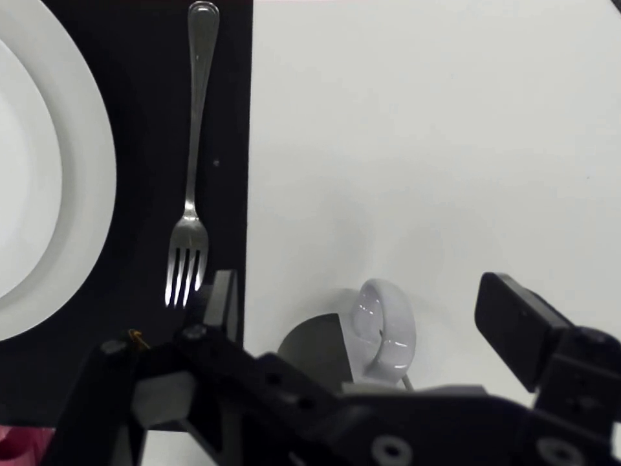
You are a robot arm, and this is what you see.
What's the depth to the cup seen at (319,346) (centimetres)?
31 centimetres
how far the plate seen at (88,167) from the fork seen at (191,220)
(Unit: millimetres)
72 millimetres
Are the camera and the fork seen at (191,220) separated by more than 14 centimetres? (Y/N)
Y
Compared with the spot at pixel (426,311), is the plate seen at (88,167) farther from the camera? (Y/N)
N
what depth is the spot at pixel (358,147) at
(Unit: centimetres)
31 centimetres
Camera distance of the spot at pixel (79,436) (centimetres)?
8 centimetres
